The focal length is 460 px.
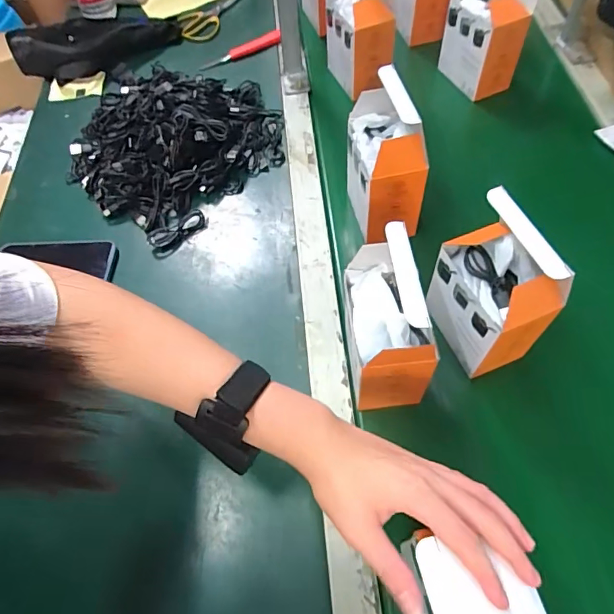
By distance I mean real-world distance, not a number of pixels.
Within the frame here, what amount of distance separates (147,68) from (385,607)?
80.4 centimetres

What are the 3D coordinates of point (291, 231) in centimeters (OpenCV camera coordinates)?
(-2.0, -9.5, 58.1)

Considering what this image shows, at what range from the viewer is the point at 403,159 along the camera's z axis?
46.5cm

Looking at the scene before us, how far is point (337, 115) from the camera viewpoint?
0.754 metres

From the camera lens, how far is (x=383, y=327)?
36.9 cm

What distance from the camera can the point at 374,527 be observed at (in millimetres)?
288

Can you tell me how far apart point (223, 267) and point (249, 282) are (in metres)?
0.040

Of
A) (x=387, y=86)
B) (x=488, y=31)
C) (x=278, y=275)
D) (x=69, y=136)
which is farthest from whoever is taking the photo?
(x=69, y=136)

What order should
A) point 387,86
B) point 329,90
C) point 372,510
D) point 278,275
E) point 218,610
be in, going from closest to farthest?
point 372,510
point 218,610
point 387,86
point 278,275
point 329,90

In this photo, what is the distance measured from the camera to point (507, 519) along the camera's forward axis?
29.8cm

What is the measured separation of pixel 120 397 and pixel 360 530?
11.55 inches

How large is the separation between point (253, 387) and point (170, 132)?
0.418 metres

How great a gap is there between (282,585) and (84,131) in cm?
64.7

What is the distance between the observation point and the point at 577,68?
28.67 inches

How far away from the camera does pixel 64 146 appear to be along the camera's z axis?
68.6cm

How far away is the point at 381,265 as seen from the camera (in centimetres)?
41.3

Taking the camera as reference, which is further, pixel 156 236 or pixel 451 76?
pixel 451 76

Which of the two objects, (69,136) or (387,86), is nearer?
(387,86)

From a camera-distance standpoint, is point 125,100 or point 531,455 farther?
point 125,100

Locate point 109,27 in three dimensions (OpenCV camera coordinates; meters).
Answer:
(-0.345, -0.487, 0.802)

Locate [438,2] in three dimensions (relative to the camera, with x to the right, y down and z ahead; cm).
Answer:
(20.8, -48.1, 72.3)

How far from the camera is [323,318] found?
50.8 centimetres

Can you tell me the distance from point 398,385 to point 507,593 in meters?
0.172
